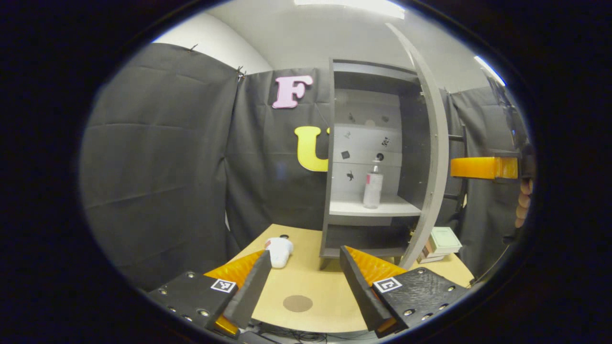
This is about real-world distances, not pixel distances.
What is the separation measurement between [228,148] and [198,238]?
0.750 meters

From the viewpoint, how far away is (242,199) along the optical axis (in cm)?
102.5

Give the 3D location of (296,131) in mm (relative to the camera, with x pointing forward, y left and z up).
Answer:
(915, 56, 314)

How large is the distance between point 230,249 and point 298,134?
3.751 ft

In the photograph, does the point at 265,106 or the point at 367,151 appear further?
the point at 265,106

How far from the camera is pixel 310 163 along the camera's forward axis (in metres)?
0.914

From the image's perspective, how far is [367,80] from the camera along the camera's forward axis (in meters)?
0.512

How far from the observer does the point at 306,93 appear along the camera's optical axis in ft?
2.935

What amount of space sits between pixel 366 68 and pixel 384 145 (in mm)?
415

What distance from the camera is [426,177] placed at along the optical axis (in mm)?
404

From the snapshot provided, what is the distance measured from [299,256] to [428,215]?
0.631 meters

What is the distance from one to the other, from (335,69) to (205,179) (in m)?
0.989

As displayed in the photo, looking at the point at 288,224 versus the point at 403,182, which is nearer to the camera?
the point at 403,182

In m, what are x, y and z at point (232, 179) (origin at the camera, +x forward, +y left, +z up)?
(1.017, 0.529, -0.037)

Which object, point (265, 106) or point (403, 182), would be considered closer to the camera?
point (403, 182)

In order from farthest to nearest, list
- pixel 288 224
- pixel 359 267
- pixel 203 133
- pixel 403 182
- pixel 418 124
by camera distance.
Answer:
1. pixel 288 224
2. pixel 203 133
3. pixel 403 182
4. pixel 418 124
5. pixel 359 267

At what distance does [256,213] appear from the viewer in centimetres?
104.2

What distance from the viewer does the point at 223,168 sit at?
1002 millimetres

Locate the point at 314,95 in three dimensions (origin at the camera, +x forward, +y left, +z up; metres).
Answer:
(0.885, -0.061, 0.599)

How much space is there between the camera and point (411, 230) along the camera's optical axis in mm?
441

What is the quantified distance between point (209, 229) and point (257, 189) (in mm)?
478

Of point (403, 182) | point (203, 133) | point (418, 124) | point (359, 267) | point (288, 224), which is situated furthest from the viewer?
point (288, 224)

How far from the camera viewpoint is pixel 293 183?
3.135 feet
